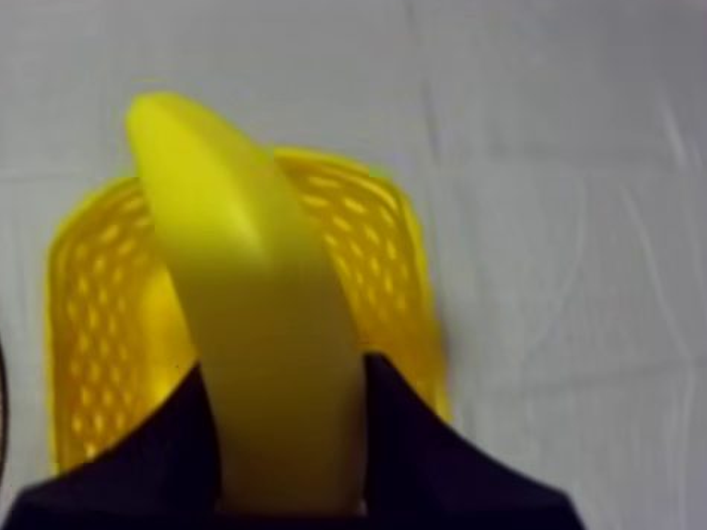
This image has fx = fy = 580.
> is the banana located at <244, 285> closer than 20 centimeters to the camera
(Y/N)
Y
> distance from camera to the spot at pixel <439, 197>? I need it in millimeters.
about 400 millimeters
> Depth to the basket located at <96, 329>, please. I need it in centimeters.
about 28.4 centimeters
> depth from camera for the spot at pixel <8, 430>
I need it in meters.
about 0.312 meters
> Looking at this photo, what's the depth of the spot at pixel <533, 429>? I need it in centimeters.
about 36.2 centimeters
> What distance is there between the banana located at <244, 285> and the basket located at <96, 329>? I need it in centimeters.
about 21.4 centimeters
